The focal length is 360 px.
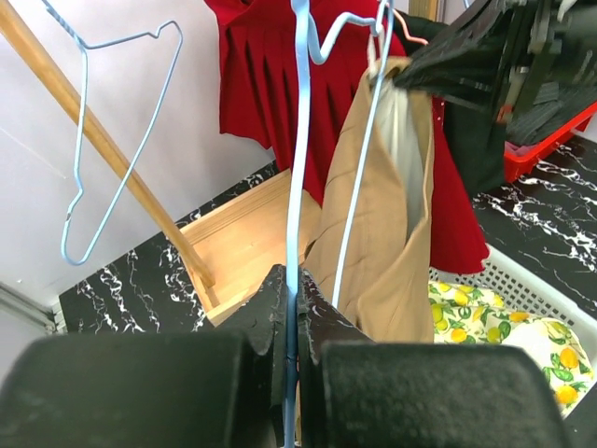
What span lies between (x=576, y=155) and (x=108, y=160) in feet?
2.852

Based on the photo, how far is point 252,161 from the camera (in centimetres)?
89.5

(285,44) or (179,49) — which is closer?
(285,44)

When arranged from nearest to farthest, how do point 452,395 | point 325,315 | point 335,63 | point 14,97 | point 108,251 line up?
point 452,395 < point 325,315 < point 335,63 < point 14,97 < point 108,251

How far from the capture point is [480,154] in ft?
1.652

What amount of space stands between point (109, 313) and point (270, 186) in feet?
1.408

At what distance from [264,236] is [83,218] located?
36.6 cm

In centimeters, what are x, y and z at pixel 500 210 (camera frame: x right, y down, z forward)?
(39.1, -3.3, 70.4)

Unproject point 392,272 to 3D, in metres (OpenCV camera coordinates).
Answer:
(0.072, 0.035, 0.284)

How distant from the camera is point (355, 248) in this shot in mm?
309

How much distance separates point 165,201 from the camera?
0.817m

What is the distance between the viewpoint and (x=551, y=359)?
1.458ft

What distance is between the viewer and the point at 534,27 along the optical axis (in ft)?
0.630

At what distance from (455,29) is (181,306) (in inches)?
25.48

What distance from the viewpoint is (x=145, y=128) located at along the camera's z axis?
69.0cm

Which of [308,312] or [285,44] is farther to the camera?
[285,44]

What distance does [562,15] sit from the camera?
0.192 m
